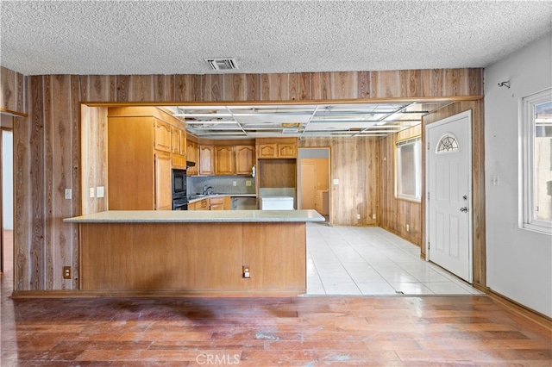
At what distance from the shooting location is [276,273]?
10.4 ft

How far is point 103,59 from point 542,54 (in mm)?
3871

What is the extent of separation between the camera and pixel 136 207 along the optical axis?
397 cm

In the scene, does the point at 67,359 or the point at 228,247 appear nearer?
the point at 67,359

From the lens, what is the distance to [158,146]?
416 cm

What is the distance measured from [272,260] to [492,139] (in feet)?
8.64

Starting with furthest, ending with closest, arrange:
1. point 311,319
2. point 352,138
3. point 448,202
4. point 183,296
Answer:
point 352,138
point 448,202
point 183,296
point 311,319

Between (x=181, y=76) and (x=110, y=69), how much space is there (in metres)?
0.69

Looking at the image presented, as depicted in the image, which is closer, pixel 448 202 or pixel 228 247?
pixel 228 247

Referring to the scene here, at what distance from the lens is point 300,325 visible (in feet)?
8.21

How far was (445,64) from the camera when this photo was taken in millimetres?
2947

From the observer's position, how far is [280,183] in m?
7.67

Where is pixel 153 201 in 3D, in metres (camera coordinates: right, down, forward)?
(-1.68, 0.24, 4.00)

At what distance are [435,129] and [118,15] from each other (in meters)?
3.96

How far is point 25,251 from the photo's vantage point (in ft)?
10.4

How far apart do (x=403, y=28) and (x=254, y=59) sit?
129 cm

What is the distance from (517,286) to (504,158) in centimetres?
121

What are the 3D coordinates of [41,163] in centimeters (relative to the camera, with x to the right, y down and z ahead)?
(-254, -22, 317)

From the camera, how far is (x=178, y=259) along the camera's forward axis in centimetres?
318

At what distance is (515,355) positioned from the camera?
2068 mm

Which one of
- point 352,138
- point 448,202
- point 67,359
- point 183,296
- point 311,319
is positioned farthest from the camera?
point 352,138

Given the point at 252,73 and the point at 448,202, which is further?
the point at 448,202

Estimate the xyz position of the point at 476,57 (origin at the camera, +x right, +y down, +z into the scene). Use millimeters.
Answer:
(1924, -1212, 2799)
